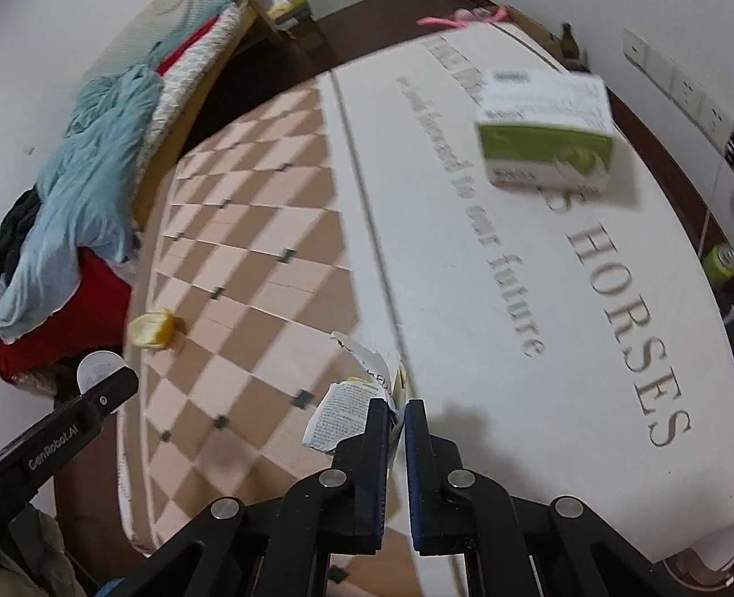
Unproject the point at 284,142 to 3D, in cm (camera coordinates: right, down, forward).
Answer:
(-9.6, -17.9, 36.6)

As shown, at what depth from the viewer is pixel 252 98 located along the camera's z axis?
155.7 centimetres

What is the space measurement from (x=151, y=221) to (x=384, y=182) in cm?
38.9

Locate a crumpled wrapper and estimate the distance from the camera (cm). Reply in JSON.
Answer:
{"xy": [342, 409], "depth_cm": 13.9}

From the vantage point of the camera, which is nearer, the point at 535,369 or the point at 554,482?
the point at 554,482

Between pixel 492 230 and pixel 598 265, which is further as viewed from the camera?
pixel 492 230

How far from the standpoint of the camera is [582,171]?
18.7 centimetres

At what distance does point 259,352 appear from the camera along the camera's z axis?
25.7 centimetres

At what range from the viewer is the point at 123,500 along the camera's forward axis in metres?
0.270

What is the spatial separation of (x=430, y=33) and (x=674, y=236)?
1.547 m

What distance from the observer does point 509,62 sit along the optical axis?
11.20 inches

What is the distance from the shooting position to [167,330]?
30.0 cm

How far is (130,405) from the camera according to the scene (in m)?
0.312

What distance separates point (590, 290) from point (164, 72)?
1.669 metres

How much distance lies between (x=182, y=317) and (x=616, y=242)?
1.236 ft

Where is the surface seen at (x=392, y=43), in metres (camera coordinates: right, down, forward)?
(0.088, -1.161, 1.273)

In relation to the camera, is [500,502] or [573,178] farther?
[573,178]

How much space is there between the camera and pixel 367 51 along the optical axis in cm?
131.9
